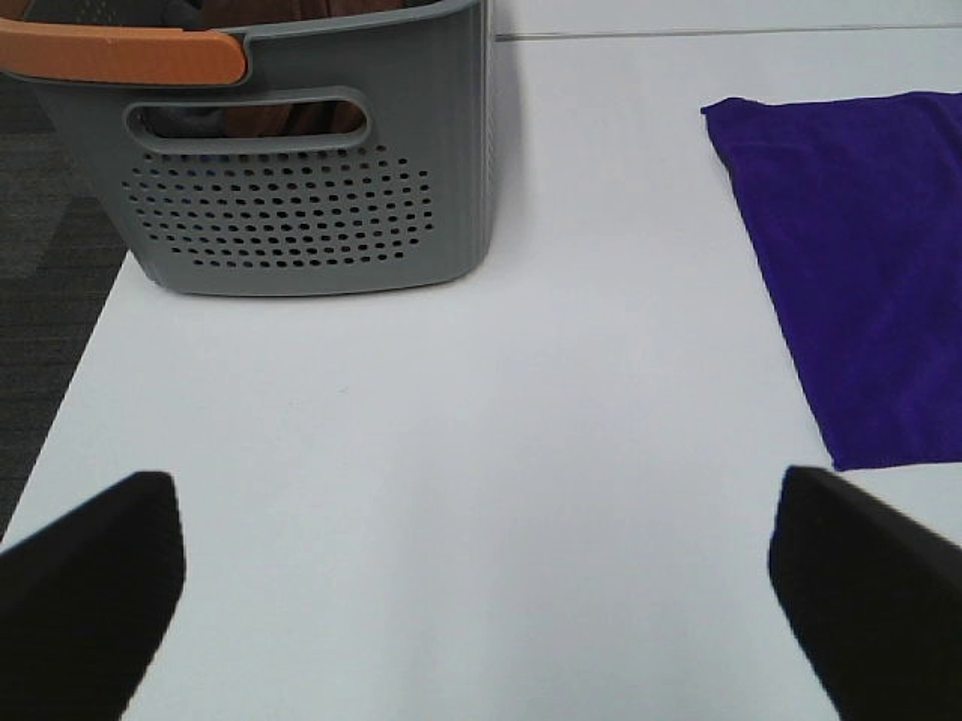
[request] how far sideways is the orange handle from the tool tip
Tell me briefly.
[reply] Probably 6.4 inches to the left.
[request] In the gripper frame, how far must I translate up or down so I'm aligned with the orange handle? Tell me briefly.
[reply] Target offset 2.7 inches up.
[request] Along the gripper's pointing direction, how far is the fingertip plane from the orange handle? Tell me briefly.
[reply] 9.9 inches in the pointing direction.
